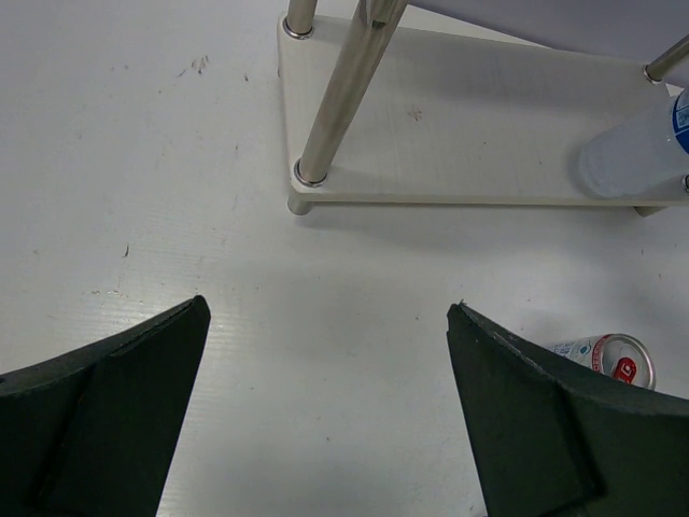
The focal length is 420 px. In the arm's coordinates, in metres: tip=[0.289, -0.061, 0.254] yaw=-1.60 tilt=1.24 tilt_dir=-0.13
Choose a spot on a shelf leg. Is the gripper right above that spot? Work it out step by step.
Shelf leg: at (338, 97)
Spot straight below the gripper: (259, 370)
Error right in the image ≈ 0.020 m
Error up in the image ≈ 0.151 m
Image right, in the arm's axes = (cos(yaw), sin(yaw)) = (cos(-1.60), sin(-1.60)) = (-0.029, -1.000)
Image up, in the arm's axes = (-sin(yaw), cos(yaw)) = (1.000, -0.029)
Move = error right × image right + error up × image up = 0.020 × (-0.029, -1.000) + 0.151 × (1.000, -0.029) = (0.150, -0.024) m
New position = tip + move = (0.289, -0.061) + (0.150, -0.024) = (0.439, -0.085) m
Length of the move = √(0.150² + (-0.024)²) = 0.152 m
Lined up (within 0.02 m)? 0.152 ≥ 0.02, so no
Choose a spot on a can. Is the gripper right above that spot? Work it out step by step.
Can: at (608, 361)
Spot straight below the gripper: (259, 370)
Error right in the image ≈ 0.243 m
Error up in the image ≈ 0.002 m
Image right, in the arm's axes = (cos(yaw), sin(yaw)) = (cos(-1.60), sin(-1.60)) = (-0.029, -1.000)
Image up, in the arm's axes = (-sin(yaw), cos(yaw)) = (1.000, -0.029)
Move = error right × image right + error up × image up = 0.243 × (-0.029, -1.000) + 0.002 × (1.000, -0.029) = (-0.005, -0.243) m
New position = tip + move = (0.289, -0.061) + (-0.005, -0.243) = (0.284, -0.304) m
Length of the move = √((-0.005)² + (-0.243)²) = 0.243 m
Lined up (within 0.02 m)? 0.243 ≥ 0.02, so no
